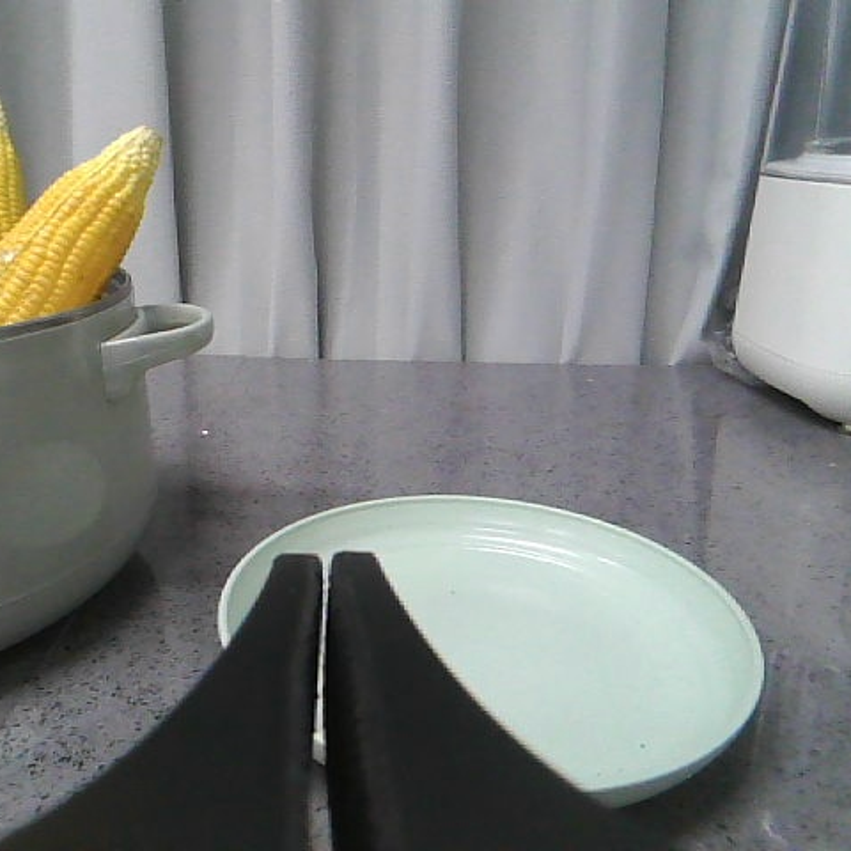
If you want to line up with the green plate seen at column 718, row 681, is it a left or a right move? Right
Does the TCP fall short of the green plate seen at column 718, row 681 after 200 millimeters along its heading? No
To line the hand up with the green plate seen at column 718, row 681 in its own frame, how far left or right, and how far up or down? 135 millimeters right, 127 millimeters down
